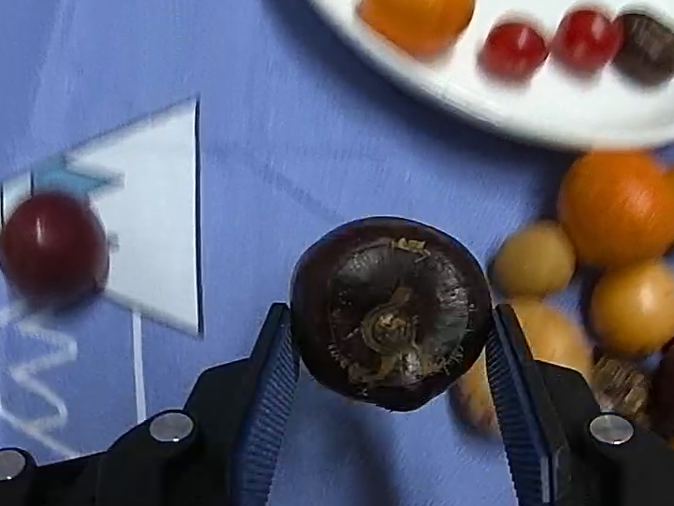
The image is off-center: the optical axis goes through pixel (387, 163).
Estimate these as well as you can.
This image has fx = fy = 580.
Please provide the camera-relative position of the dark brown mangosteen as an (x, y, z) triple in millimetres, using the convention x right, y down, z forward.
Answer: (0, 27, 110)
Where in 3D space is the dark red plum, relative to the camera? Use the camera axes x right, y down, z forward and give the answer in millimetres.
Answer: (-108, 23, 157)
